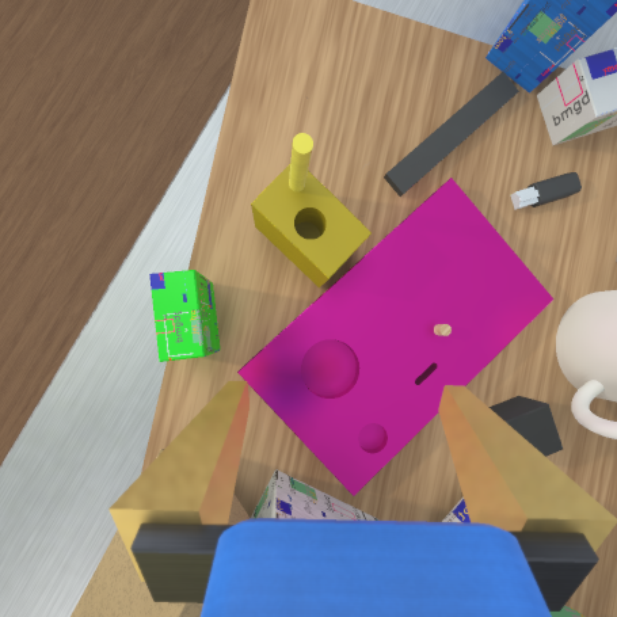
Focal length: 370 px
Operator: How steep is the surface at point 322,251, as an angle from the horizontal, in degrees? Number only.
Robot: 0
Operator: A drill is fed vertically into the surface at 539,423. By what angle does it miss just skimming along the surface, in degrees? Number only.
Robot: 90
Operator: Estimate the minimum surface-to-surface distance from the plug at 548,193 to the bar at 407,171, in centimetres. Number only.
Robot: 5.3
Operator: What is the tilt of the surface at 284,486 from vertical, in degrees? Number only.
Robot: 0
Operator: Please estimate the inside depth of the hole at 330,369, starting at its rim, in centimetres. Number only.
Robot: 1.0
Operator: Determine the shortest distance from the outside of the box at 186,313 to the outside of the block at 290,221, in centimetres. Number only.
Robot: 4.8
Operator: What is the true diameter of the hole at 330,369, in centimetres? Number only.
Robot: 4.0
